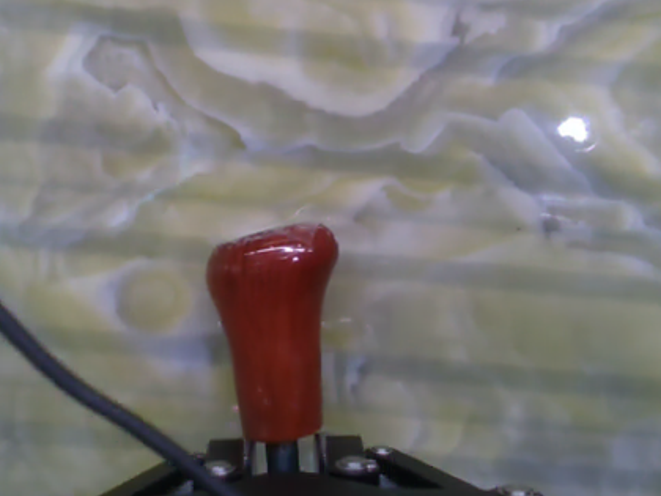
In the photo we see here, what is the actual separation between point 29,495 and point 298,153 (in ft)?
0.576

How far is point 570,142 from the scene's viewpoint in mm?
269

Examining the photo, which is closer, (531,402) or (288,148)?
(288,148)

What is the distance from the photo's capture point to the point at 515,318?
0.281m

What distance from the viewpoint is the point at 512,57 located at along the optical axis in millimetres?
261

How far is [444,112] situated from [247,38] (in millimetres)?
76

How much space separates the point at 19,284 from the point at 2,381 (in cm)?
4.1

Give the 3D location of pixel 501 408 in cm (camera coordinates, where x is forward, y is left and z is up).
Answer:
(28.8, -6.8, -6.4)

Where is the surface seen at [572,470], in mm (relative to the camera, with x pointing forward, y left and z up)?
(295, -98, -90)

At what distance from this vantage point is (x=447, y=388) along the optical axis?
28.5cm

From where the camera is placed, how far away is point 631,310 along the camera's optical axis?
0.929 ft

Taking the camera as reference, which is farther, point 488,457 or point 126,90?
point 488,457

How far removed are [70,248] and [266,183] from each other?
0.078 metres

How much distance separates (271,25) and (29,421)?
0.179 m

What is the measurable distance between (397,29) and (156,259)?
12.3 centimetres

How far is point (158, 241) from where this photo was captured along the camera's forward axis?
0.266m

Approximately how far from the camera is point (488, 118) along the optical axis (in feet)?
0.869

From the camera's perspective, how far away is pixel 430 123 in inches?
10.39

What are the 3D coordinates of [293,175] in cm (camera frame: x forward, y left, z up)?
(26.5, 1.4, 2.7)

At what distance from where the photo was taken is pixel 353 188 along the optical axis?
0.876 ft

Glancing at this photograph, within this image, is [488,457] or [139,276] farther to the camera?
[488,457]
